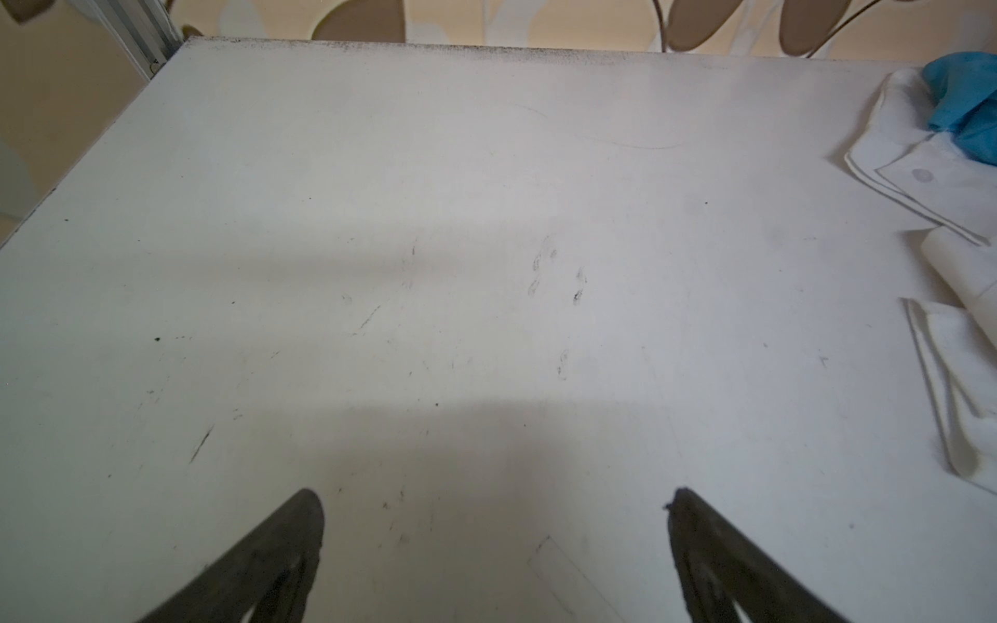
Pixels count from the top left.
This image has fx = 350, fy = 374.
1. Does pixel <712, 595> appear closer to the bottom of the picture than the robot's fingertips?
Yes.
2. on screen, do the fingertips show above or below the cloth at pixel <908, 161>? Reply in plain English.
In the camera image, the fingertips are below the cloth at pixel <908, 161>.
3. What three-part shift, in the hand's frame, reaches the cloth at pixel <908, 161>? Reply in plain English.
Travel 31.3 cm to the right, 6.4 cm up and 21.5 cm forward.
